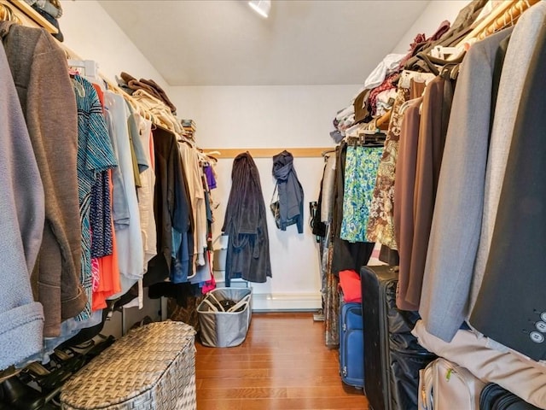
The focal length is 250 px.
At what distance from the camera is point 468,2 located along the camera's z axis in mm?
1259

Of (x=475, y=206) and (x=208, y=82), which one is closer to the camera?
(x=475, y=206)

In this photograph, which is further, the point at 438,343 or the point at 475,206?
the point at 438,343

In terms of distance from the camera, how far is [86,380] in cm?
95

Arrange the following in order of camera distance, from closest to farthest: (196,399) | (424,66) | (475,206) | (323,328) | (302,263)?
(475,206) < (424,66) < (196,399) < (323,328) < (302,263)

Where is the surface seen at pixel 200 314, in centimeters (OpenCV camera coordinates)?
(-60, 89, 204)

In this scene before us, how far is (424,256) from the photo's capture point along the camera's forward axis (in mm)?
691

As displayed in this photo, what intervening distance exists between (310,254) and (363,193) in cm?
129

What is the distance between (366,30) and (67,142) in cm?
197

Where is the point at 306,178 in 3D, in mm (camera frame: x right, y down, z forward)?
(358, -276, 2646)

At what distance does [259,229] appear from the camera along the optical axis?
7.91 ft

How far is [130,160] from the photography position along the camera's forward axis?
2.93 ft

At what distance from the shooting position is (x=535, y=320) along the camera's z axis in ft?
1.22

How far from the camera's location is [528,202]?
0.38m

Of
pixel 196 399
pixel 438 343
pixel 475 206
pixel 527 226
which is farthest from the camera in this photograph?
pixel 196 399

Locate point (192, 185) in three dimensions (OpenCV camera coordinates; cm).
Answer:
(-50, -12, 154)

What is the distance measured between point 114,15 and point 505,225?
7.40 ft

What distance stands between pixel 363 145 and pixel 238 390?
170 centimetres

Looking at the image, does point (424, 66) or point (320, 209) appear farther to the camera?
point (320, 209)

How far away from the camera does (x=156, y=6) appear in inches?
60.7

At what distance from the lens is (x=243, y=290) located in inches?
94.0

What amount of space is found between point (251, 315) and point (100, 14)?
2.59 meters

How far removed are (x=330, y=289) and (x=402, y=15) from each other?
6.49 feet
